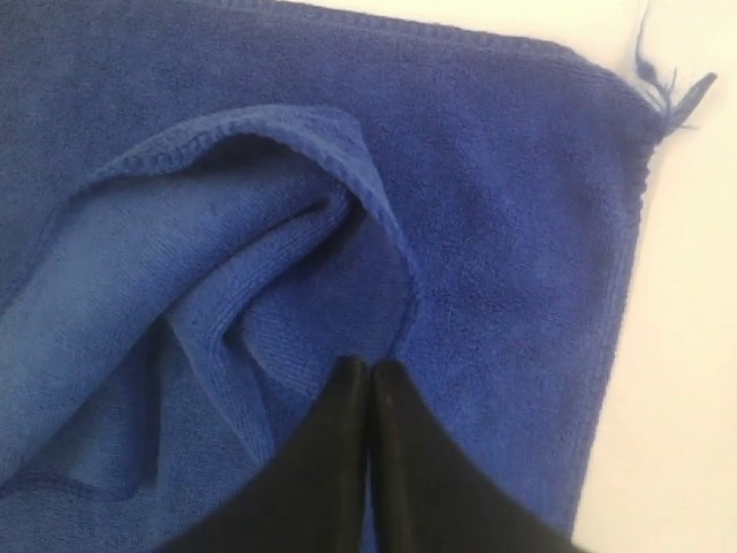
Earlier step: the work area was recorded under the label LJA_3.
Q1. Say the depth of the spot at column 629, row 16.
A1. 7.5 inches

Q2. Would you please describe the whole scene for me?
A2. A blue piece of fabric lies on a pale, off-white surface, with folds and creases on its left side and a flatter area on the right. Loose threads stick out from its upper right corner. The dark gripper reaches in from the bottom of the view.

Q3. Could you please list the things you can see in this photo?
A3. I can see a blue towel on a pale surface and the dark tips of a gripper.

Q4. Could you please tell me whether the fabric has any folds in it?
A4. Yes, it does.

Q5. What is the depth value of the blue towel at column 230, row 287?
A5. 6.7 inches

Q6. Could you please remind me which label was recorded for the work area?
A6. The work area was recorded under the label LJA_3.

Q7. How much distance separates the camera from the spot at column 47, row 136?
A7. 8.6 inches

